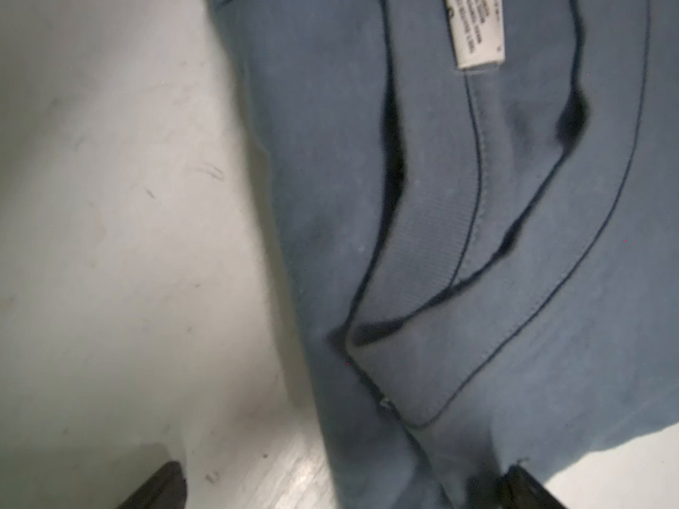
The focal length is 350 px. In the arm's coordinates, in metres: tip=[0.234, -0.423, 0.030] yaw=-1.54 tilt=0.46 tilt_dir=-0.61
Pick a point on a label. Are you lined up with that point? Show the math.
Label: at (468, 33)
Spot straight below the gripper: (342, 467)
Gap right in the picture ≈ 0.030 m
Gap up in the picture ≈ 0.109 m
Picture right, in the arm's axes = (cos(yaw), sin(yaw)) = (cos(-1.54), sin(-1.54)) = (0.031, -1.000)
Picture up, in the arm's axes = (-sin(yaw), cos(yaw)) = (1.000, 0.031)
Move = gap right × picture right + gap up × picture up = 0.030 × (0.031, -1.000) + 0.109 × (1.000, 0.031) = (0.110, -0.027) m
Goal = tip + move = (0.234, -0.423) + (0.110, -0.027) = (0.344, -0.450) m
Distance to move = √(0.110² + (-0.027)²) = 0.113 m
Lined up (within 0.02 m)? 0.113 ≥ 0.02, so no
